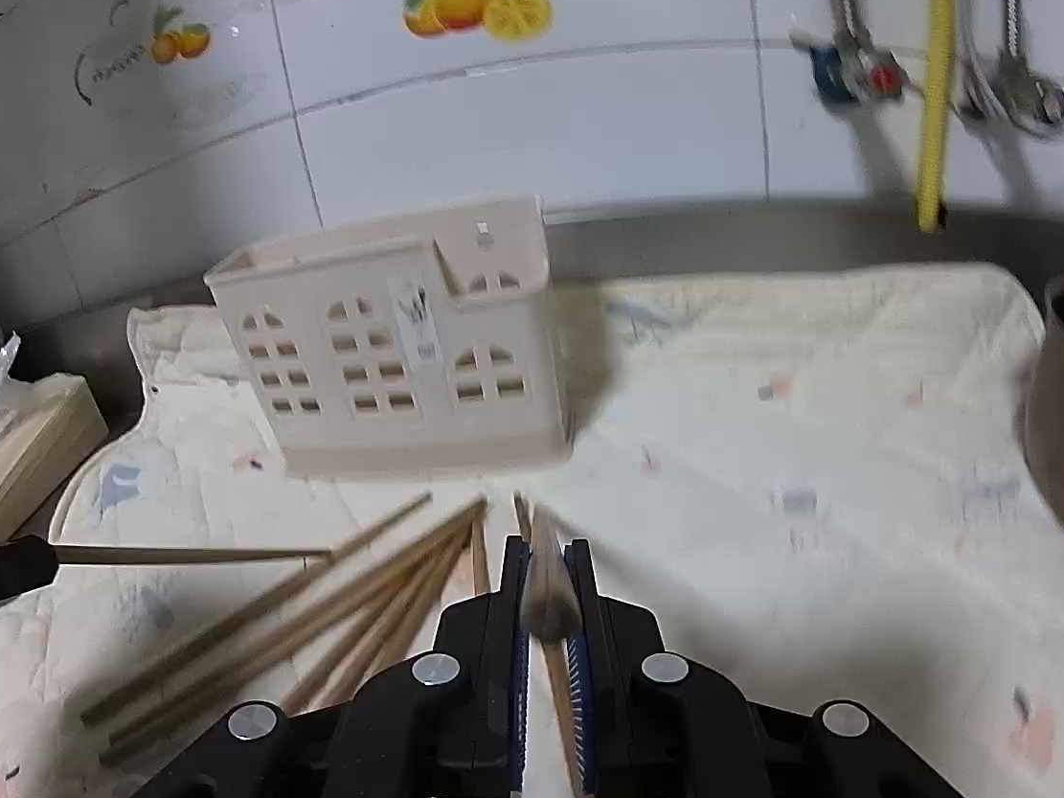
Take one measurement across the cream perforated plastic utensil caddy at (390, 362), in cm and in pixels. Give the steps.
Real size ≈ 15.0 cm
Edge pixels: (370, 223), (407, 470)
Size in the image = √((407 − 370)² + (470 − 223)²) = 250 px
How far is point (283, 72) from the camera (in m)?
0.356
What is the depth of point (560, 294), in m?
0.394
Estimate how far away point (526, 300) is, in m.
0.289
